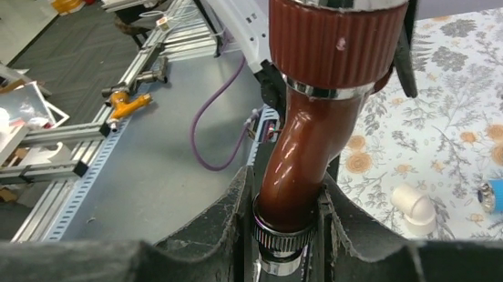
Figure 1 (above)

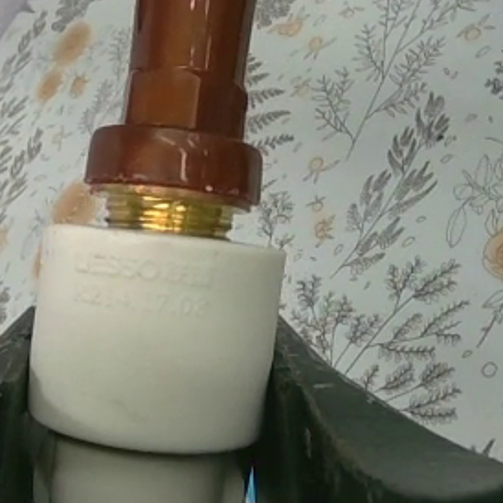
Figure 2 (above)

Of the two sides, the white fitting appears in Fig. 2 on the left.
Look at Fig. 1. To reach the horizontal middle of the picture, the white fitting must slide left.
